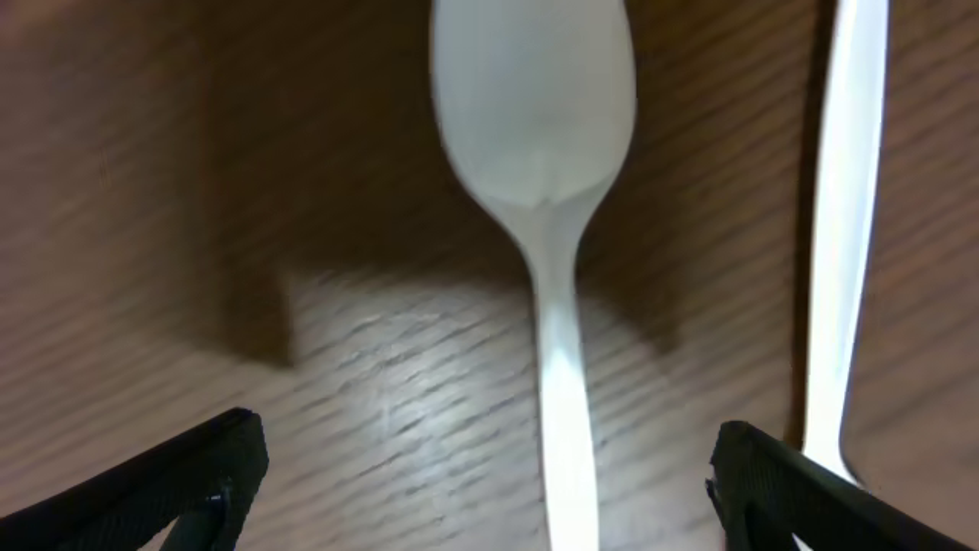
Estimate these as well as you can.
In the eye-in-hand camera, the up/down gap between the gripper's aim and the white spoon at (531,55) is 70 mm up.
Compared with the fingertips, the white spoon at (531,55) sits off to the side by 9 mm to the right.
